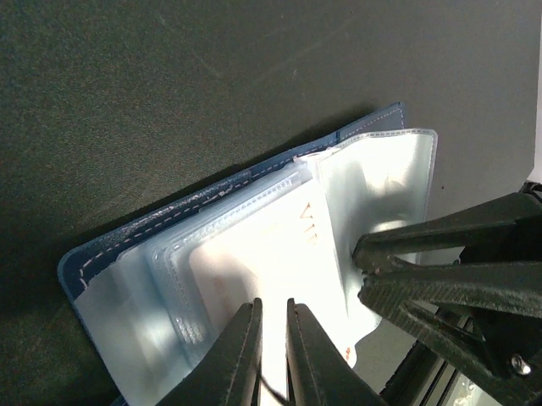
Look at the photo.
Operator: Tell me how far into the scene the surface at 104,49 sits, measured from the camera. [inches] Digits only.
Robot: 3.0
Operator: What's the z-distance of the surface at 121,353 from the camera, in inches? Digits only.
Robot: 3.2
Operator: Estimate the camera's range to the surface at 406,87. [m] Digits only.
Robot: 0.185
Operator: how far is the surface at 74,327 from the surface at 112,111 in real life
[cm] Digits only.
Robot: 5.2
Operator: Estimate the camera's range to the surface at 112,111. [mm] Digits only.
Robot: 79
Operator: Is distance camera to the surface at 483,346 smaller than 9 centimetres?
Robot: no
